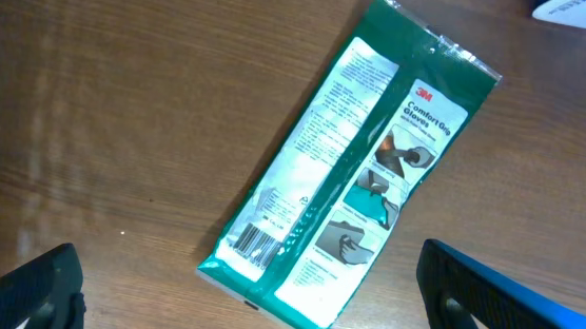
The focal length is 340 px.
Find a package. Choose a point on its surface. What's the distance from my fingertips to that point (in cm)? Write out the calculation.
Where the fingertips would meet: at (248, 260), depth ≈ 9.5 cm
Package: at (402, 92), depth ≈ 32.0 cm
Forward = object depth - fingertip depth = 32.0 - 9.5 = 22.5 cm
Right of the fingertips ≈ 14.1 cm
Down from the fingertips ≈ -7.8 cm
Total distance = √(forward² + right² + down²) = √(22.5² + 14.1² + (-7.8)²) = 27.7 cm
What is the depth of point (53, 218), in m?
0.322
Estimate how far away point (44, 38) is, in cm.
31.5
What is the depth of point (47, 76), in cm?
31.6
